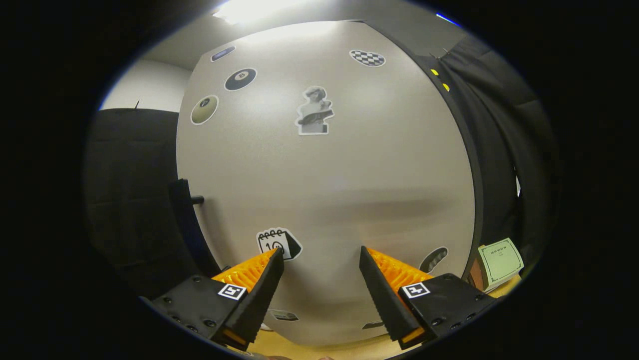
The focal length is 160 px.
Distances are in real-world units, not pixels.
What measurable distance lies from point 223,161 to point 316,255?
143mm

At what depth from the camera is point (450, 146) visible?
15.0 centimetres

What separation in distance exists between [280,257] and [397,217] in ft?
0.404

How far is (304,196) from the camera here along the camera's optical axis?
0.470 ft

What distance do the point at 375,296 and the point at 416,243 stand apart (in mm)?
93

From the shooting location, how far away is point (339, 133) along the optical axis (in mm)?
147

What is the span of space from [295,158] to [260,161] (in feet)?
0.115

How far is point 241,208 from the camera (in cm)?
14.1

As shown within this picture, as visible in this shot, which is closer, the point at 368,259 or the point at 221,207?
the point at 368,259

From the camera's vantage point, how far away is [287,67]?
15.2cm

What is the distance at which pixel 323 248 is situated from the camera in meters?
0.141

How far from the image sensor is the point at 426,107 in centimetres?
15.2

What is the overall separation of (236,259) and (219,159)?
0.407 feet

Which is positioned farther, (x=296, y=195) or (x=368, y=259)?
(x=296, y=195)

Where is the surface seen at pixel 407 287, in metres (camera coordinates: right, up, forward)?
(0.051, -0.068, 0.062)

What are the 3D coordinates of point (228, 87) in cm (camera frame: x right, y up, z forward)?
(-12.3, 14.6, 14.9)

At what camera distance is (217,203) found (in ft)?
0.461

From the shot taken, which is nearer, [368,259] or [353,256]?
[368,259]

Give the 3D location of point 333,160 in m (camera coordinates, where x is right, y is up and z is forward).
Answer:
(0.013, 0.024, 0.145)

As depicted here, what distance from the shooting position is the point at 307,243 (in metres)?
0.141

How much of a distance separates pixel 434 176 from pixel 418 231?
72mm
